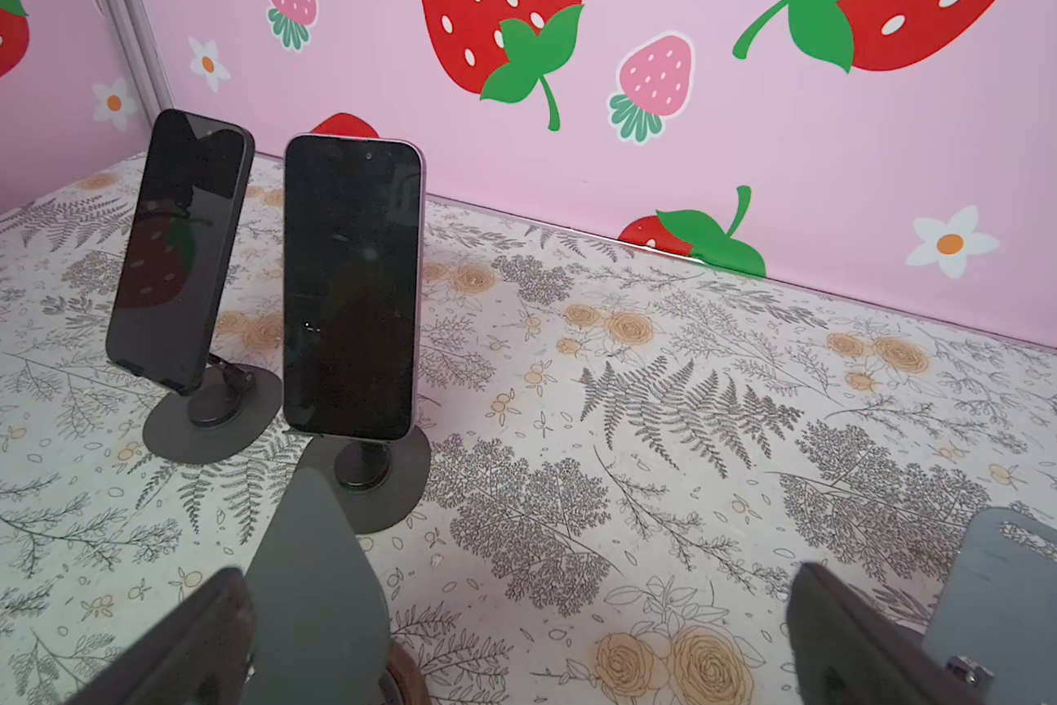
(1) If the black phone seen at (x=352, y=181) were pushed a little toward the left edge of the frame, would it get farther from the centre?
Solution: Yes
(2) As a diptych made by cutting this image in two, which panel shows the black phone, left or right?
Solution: Left
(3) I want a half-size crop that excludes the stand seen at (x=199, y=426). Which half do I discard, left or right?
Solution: Left
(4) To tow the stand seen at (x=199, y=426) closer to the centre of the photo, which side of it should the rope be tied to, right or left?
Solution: Right
